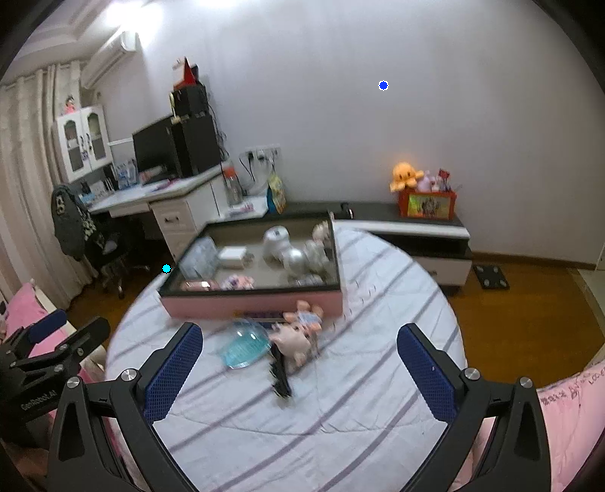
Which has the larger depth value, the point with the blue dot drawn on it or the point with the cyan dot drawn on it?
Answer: The point with the cyan dot drawn on it
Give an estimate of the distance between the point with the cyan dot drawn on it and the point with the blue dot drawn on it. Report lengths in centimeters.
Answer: 208.4 cm
